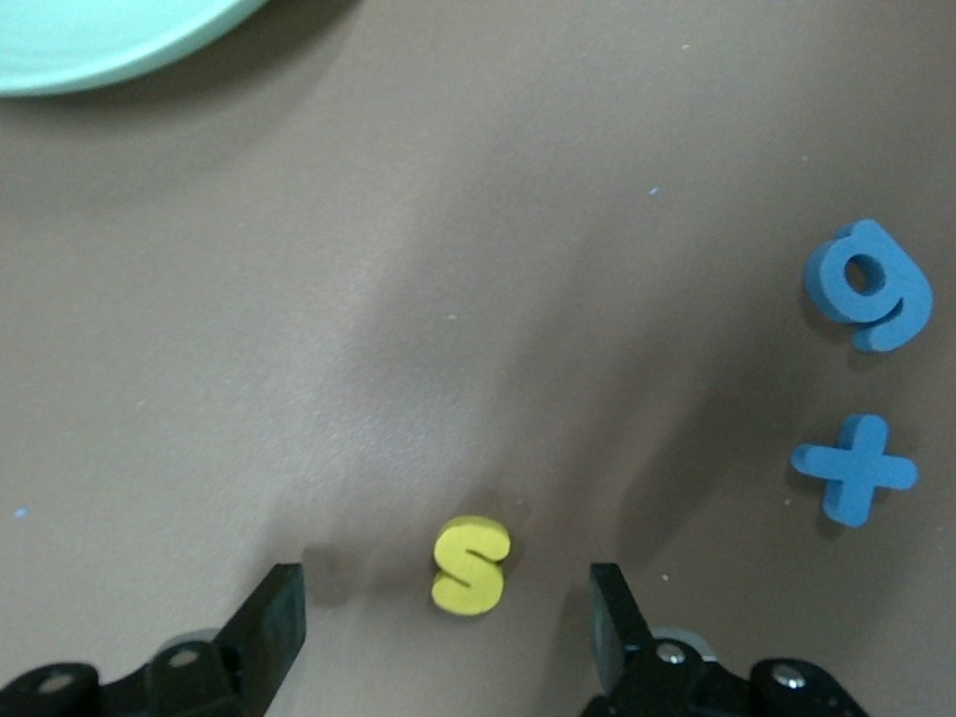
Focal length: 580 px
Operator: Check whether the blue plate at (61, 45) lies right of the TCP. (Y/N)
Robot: N
